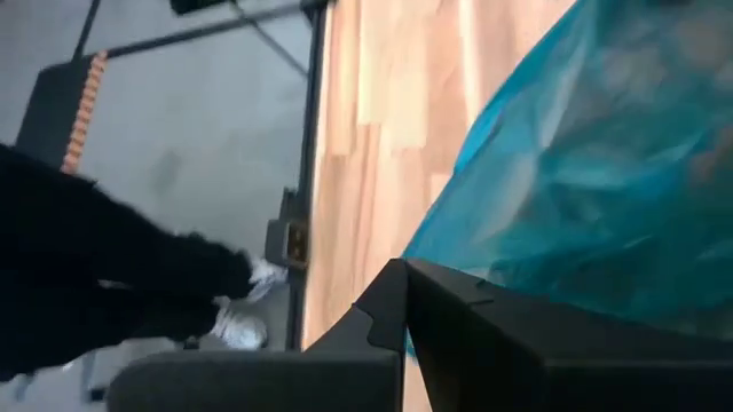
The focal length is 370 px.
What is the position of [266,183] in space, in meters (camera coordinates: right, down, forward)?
(-0.396, -0.096, 1.449)

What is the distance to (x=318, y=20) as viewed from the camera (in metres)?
0.54

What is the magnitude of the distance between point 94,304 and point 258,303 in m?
0.56

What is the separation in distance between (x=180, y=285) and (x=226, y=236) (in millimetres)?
433

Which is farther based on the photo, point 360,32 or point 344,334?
point 360,32

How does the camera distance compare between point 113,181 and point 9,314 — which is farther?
point 113,181

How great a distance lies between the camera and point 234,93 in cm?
165.7

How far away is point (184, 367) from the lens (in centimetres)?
3.6

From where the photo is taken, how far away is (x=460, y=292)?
72mm

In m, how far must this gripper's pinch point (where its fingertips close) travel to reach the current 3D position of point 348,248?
0.31

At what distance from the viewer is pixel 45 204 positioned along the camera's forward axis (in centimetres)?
66.2

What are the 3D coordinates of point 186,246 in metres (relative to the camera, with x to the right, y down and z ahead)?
(-0.495, 0.105, 1.007)

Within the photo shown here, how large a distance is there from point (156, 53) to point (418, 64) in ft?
6.49

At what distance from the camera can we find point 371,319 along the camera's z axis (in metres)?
0.07

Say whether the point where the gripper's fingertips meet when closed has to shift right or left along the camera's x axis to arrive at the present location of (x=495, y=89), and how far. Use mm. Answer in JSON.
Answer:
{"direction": "right", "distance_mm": 136}

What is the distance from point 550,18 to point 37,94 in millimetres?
2772

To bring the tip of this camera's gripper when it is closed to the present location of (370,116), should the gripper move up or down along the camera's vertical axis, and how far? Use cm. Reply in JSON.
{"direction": "up", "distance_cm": 13.3}

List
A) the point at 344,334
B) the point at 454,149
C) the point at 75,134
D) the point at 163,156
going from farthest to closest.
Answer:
1. the point at 75,134
2. the point at 163,156
3. the point at 454,149
4. the point at 344,334

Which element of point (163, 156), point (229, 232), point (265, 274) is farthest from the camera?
point (163, 156)

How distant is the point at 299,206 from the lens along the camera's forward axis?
43.6 centimetres

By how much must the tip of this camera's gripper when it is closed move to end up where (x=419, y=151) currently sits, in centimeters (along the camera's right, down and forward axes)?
(5.0, -8.4, 31.7)

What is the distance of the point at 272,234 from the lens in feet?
1.27

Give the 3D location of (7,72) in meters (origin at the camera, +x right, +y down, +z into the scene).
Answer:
(-2.256, -0.850, 2.305)

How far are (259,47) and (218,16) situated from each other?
1.254 feet

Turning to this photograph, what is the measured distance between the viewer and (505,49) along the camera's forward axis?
0.43m

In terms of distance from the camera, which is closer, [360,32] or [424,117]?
[424,117]

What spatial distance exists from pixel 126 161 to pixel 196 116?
0.41 m
